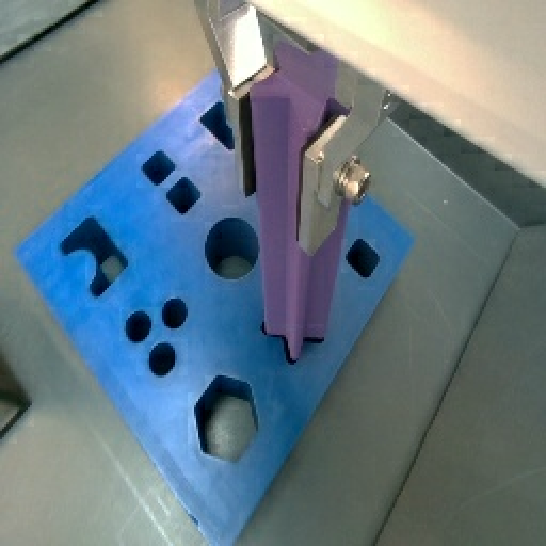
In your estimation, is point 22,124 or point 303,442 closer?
point 303,442

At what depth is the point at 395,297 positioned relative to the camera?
311mm

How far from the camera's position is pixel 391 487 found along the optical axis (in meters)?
0.256

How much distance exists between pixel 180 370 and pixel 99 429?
88 mm

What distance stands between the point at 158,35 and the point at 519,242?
44.6cm

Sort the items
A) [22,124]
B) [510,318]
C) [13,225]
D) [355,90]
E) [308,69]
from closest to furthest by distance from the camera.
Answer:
[355,90] → [308,69] → [510,318] → [13,225] → [22,124]

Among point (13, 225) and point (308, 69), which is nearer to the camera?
point (308, 69)

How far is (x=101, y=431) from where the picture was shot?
0.256 m

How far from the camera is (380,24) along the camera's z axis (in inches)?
2.80

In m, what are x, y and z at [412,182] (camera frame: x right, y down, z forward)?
(0.158, -0.074, 0.359)

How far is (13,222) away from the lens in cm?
31.3

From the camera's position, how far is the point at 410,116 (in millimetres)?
367

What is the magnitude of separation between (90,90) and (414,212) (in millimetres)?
372

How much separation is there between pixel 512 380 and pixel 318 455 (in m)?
0.152

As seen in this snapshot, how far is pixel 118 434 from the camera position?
256 millimetres

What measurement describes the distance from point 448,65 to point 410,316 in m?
0.266

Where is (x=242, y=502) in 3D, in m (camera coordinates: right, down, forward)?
(-0.015, 0.105, 0.201)

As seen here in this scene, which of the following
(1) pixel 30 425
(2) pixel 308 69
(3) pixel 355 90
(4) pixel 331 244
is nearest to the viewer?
(3) pixel 355 90

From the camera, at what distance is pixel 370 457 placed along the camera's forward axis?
0.262m

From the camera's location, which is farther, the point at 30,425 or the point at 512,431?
the point at 30,425

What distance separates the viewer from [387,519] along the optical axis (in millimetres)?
249

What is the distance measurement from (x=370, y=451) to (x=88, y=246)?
10.35 inches

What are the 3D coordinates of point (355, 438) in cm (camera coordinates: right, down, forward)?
(7.1, 10.0, 26.6)
